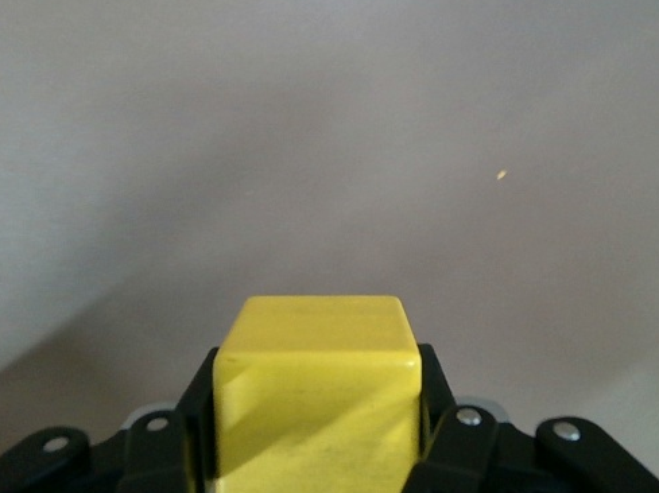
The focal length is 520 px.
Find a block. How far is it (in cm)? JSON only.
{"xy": [316, 372], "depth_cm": 12.2}
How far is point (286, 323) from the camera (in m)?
0.14
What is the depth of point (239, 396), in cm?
12.2
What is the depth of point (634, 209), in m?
0.39
